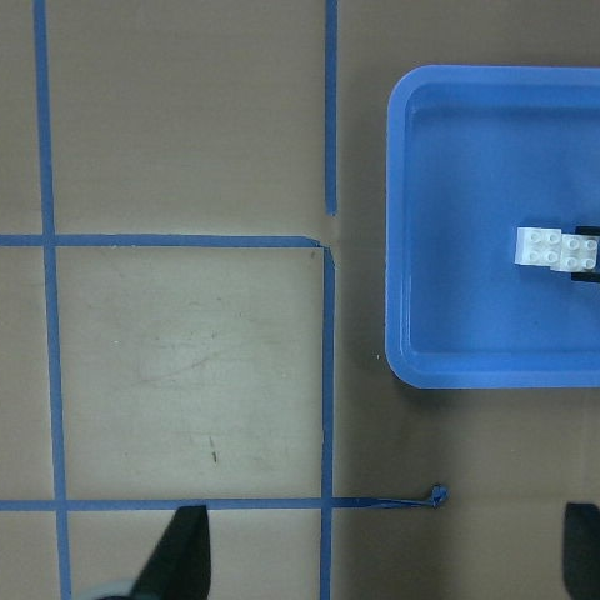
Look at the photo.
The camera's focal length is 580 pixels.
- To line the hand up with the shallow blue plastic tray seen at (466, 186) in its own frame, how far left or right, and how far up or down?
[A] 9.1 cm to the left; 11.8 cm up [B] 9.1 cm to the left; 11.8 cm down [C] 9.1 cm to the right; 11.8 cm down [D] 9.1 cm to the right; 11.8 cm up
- [D]
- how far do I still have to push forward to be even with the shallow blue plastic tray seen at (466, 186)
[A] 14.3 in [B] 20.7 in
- [A]
